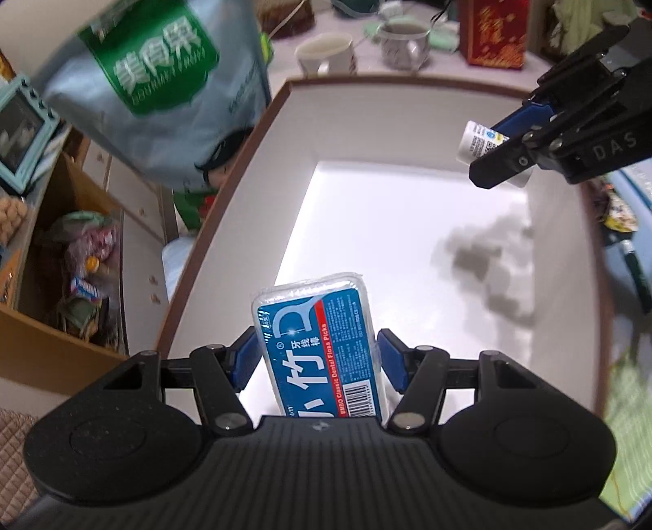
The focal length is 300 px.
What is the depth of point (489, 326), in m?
0.223
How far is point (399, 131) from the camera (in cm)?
27.0
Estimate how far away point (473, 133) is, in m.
0.151
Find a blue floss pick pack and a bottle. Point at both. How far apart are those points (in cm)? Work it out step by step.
Blue floss pick pack: at (318, 338), depth ≈ 13.6 cm
Bottle: at (475, 140), depth ≈ 15.1 cm
Difference in the image plane ≈ 14.0 cm
Depth difference = 15.1 - 13.6 = 1.5 cm
Total distance = √(difference in the image plane² + depth difference²) = √(14.0² + 1.5²) = 14.1 cm
